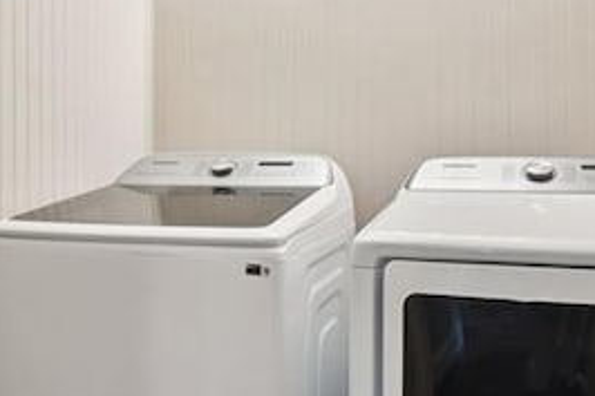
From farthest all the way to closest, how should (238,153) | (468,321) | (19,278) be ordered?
(238,153)
(19,278)
(468,321)

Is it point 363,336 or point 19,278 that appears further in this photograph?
point 19,278

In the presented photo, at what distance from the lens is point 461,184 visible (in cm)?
187

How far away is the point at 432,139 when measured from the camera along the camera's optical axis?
87.7 inches

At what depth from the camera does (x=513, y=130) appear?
2157mm

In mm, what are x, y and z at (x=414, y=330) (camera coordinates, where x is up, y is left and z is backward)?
(-246, -221, -1246)

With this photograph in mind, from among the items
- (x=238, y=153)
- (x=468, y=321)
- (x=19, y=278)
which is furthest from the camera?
(x=238, y=153)

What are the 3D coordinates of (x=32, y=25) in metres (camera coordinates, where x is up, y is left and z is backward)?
(0.49, 0.75, -1.80)

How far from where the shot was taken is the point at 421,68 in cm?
222

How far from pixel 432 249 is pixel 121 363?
711 mm

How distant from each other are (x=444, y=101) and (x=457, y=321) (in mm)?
1135

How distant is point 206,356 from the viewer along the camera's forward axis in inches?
54.0

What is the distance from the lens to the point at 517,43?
213 centimetres

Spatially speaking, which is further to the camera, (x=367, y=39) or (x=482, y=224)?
(x=367, y=39)

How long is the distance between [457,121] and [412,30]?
35 centimetres

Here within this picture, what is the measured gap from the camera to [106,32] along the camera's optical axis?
217cm

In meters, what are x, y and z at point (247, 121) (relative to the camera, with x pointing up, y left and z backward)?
(0.29, 0.19, -2.39)

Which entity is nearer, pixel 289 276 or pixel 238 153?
pixel 289 276

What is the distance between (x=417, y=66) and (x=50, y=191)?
1.26 meters

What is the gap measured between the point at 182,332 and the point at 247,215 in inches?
12.4

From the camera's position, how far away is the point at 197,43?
2424 millimetres

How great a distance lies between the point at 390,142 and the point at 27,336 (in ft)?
4.33

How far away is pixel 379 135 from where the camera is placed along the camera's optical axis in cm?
227
